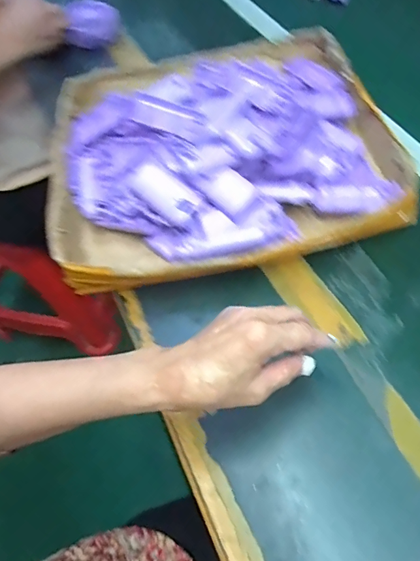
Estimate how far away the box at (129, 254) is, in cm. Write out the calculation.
Edge pixels: (47, 226), (413, 161)
Physical size ≈ 47.3 cm
Apparent size = √((413 − 47)² + (226 − 161)²) = 372 px
Focal length ≈ 430 px
Distance from the camera = focal length × physical size / apparent size = 430 × 47.3 / 372 = 54.7 cm
